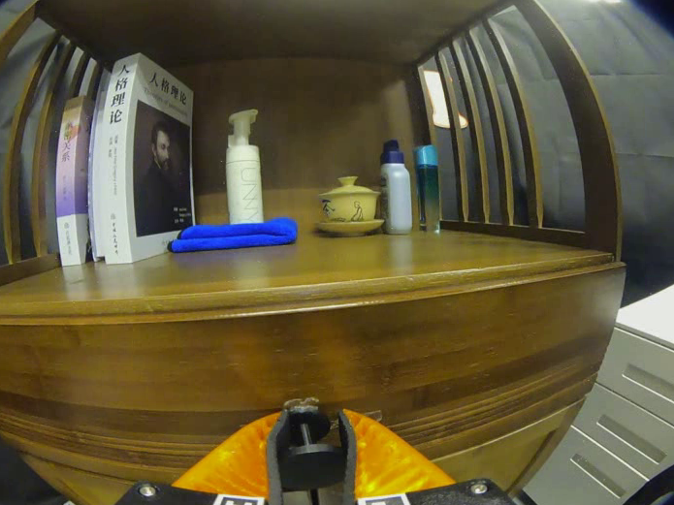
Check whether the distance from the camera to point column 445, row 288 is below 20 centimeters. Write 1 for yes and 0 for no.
1

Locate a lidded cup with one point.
column 349, row 204

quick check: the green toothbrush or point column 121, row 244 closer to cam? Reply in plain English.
I don't see the green toothbrush anywhere in the frame.

